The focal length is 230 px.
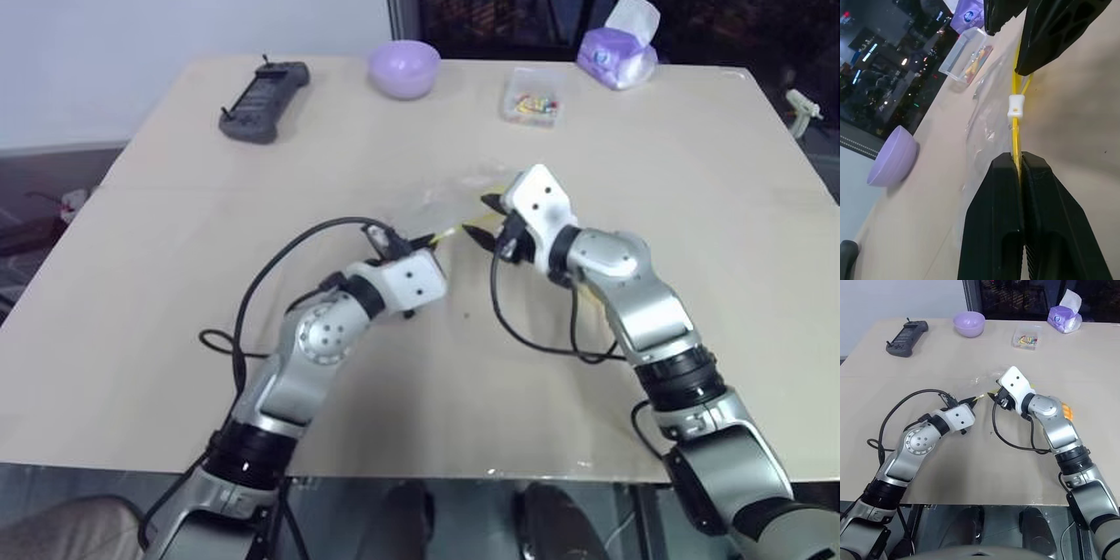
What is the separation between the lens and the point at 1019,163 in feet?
0.281

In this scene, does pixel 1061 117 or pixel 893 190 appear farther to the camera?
pixel 893 190

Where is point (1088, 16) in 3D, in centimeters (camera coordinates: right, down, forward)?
(4.3, -4.9, 9.0)

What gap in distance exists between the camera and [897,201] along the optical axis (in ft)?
1.473

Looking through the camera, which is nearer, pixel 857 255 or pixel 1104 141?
pixel 1104 141

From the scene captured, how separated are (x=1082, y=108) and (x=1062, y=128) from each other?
2.1cm

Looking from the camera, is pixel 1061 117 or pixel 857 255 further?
pixel 857 255

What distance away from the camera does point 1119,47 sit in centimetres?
16.2

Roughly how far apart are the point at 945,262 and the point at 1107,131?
182 millimetres

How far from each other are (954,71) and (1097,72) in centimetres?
42.6

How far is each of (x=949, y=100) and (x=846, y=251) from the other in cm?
35.8

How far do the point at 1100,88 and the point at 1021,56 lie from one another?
3.39 inches

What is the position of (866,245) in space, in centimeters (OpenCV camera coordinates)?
(-23.0, 21.5, 47.9)

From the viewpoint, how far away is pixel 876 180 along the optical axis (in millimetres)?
407

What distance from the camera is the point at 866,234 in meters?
0.512

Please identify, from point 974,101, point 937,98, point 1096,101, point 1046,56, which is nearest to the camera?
point 1046,56

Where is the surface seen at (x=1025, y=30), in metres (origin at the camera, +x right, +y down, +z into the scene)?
(0.020, -0.047, 0.099)

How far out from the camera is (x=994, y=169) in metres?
0.078

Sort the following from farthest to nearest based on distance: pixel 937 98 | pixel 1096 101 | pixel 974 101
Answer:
pixel 937 98, pixel 974 101, pixel 1096 101

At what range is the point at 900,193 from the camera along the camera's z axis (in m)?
0.461

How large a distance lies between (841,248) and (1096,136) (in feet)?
1.556

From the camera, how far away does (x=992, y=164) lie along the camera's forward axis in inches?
3.30

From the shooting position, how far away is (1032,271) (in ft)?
0.218
